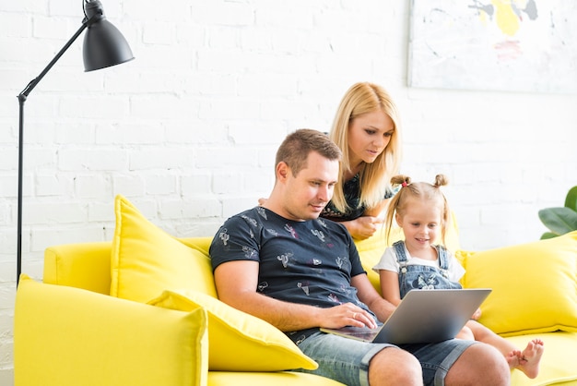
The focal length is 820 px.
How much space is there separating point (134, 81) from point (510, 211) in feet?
6.06

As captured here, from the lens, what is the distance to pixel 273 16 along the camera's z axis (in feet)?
9.77

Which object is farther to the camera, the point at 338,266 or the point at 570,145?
the point at 570,145

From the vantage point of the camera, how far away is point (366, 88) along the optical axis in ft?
9.18

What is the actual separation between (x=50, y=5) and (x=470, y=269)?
1662 millimetres

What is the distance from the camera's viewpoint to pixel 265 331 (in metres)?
1.89

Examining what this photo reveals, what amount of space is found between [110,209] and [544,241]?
4.95ft

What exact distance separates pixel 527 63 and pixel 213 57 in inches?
61.2

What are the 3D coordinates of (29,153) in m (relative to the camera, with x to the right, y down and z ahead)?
(-0.81, -0.12, 2.55)

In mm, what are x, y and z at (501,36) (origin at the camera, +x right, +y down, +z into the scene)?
(933, -683, 3570)

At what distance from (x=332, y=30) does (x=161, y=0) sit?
71 centimetres

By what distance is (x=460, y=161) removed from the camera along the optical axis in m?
3.52

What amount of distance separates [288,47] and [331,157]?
766 millimetres

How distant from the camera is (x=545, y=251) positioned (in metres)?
2.82

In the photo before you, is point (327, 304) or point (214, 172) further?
point (214, 172)

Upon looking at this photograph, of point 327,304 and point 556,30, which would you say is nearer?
point 327,304

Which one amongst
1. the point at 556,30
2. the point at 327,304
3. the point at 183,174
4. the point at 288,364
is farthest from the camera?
the point at 556,30

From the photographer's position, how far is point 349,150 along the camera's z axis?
2.84m

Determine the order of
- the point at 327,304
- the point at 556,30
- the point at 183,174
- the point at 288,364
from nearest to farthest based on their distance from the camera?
the point at 288,364
the point at 327,304
the point at 183,174
the point at 556,30

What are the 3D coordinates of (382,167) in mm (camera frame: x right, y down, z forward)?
(323, -88, 2822)

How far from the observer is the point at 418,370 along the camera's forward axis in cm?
195

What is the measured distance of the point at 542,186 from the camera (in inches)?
149

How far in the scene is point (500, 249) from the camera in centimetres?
289
